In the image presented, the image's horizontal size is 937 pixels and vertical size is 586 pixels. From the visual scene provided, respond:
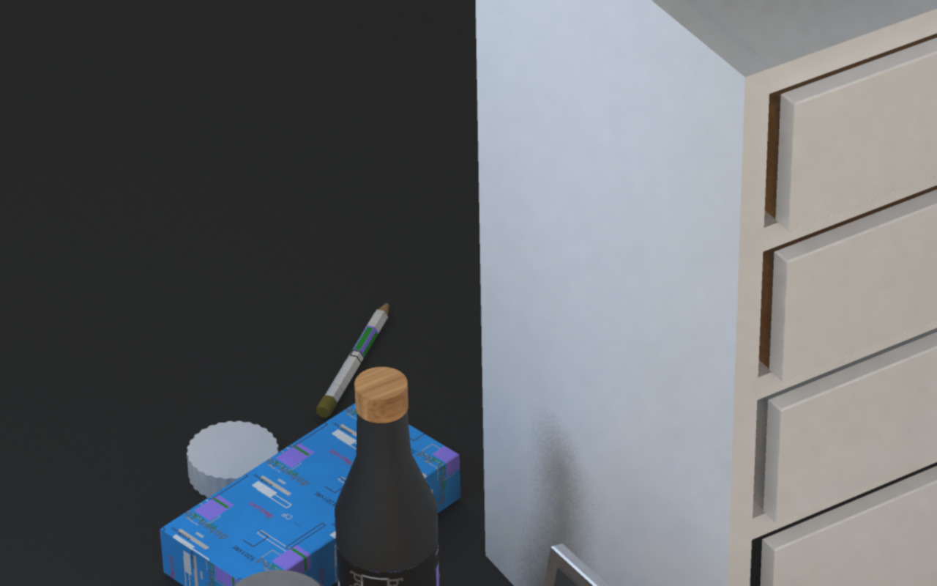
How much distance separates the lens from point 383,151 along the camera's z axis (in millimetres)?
2671

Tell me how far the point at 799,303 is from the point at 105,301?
0.745 m

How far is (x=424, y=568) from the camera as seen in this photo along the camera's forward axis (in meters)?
2.135

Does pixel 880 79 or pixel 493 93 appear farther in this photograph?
pixel 493 93

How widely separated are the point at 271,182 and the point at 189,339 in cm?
19.1

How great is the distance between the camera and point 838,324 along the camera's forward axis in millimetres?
1944

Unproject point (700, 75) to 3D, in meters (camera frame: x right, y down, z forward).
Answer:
(0.118, -0.110, 1.865)

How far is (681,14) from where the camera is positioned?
187.3 centimetres

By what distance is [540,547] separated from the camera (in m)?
2.233

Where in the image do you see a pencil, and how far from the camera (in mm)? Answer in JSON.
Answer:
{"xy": [352, 362], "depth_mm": 2456}

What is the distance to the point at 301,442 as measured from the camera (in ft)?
7.695

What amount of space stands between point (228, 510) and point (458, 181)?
434mm

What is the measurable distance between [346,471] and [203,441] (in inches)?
4.37

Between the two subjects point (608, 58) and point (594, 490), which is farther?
point (594, 490)

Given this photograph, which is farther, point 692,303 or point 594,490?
point 594,490

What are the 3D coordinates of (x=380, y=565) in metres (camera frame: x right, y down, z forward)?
(-0.051, 0.157, 2.122)

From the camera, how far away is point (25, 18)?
282.4 centimetres

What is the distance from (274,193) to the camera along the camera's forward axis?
2631 mm

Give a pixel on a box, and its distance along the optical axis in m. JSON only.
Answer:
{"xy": [287, 510], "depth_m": 2.292}
